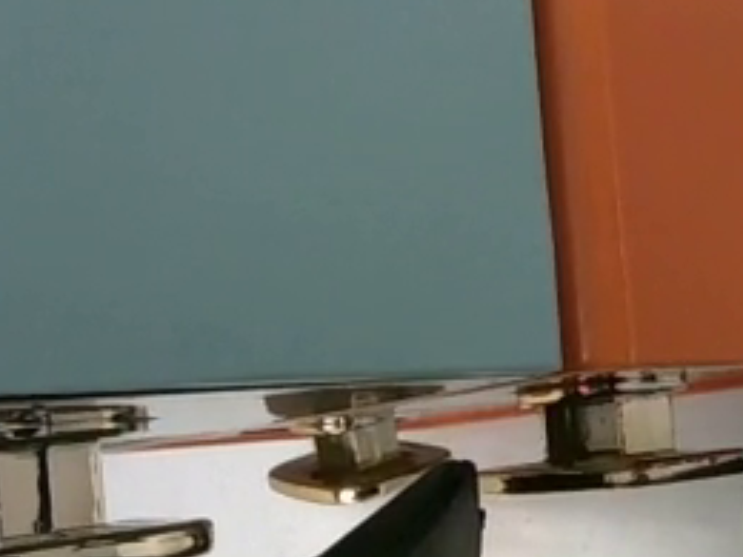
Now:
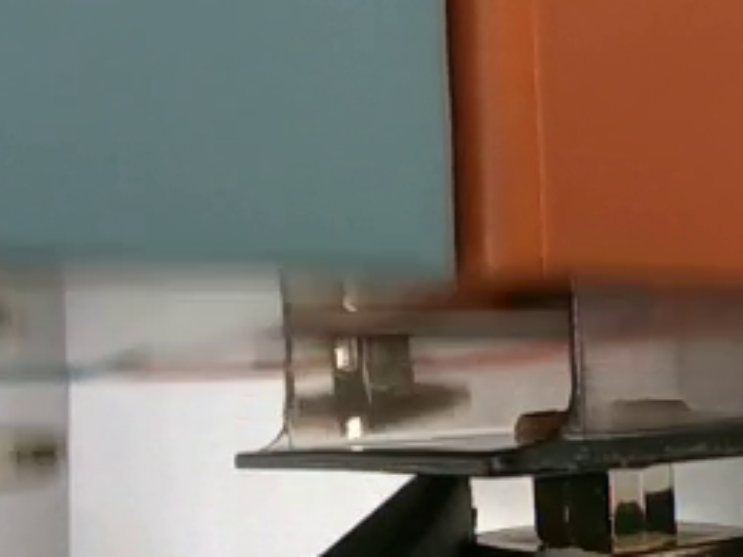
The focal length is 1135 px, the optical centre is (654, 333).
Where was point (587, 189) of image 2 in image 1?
[660, 296]
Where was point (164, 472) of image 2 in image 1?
hidden
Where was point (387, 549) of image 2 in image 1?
on the gripper
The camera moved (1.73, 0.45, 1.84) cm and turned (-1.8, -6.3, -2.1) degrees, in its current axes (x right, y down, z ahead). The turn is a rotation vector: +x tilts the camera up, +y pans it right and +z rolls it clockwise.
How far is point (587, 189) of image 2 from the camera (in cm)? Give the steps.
In image 1: (660, 296)
Lens distortion: small
Without the rotation = (660, 296) rotated by (1.8, 6.3, 2.1) degrees = (787, 262)
Parallax in x = 787 − 587 = 200 px
Pixels from centre = 787 − 654 = 133 px
Depth = (focal length × move right − pixels from centre × move ahead) ÷ parallax = (1135 × 1.73 − 133 × 1.84) ÷ 200 = (1963.55 − 244.72) ÷ 200 = 1718.83 ÷ 200 = 8.6 cm
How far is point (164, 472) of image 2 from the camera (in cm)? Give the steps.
In image 1: hidden, so can't triangulate
Depth by eye ≈ 53.5 cm
